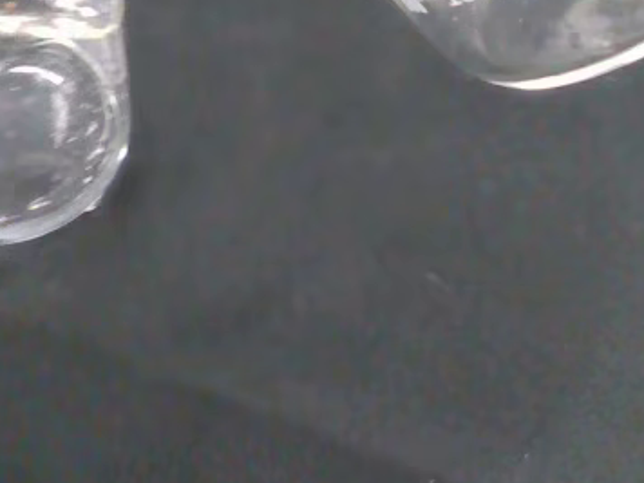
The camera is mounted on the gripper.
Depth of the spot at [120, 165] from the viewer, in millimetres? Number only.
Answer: 276
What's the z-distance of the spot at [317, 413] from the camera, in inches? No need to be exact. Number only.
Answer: 10
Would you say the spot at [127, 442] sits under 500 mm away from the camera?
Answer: yes
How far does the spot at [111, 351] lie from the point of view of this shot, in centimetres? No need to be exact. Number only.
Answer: 26
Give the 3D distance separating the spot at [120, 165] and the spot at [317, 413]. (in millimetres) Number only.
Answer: 79
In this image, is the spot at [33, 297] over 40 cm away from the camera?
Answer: no
